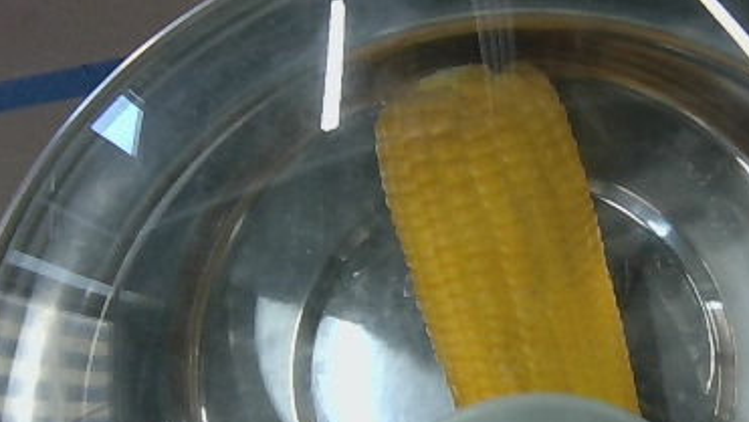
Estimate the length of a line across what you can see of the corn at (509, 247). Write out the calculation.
Physical span ~ 4.9 cm
Opposite edges: (411, 272), (595, 227)
Span in pixels = sqrt((595 - 411)**2 + (272 - 227)**2) = 189 px
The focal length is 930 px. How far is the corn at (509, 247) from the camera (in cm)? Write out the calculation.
Distance from the camera = focal length * physical span / span in pixels = 930 * 4.9 / 189 = 24.1 cm
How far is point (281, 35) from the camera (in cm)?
18.9
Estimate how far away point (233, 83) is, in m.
0.191
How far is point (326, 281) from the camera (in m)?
0.283
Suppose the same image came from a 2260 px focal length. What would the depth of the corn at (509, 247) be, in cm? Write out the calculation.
Distance from the camera = focal length * physical span / span in pixels = 2260 * 4.9 / 189 = 58.6 cm
